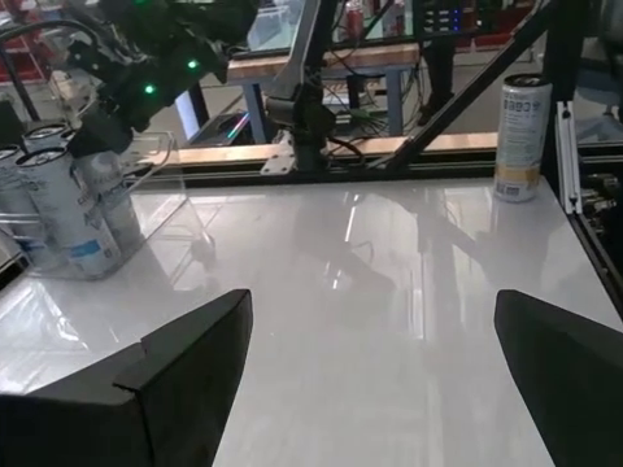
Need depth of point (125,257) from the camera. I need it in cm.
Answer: 58.5 centimetres.
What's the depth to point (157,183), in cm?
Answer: 76.9 centimetres.
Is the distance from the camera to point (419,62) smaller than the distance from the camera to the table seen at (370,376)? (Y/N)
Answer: N.
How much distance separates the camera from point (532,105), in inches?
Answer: 19.0 inches.
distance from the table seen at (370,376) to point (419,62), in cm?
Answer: 145.9 centimetres.
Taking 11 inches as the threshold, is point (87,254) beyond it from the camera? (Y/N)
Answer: Y.
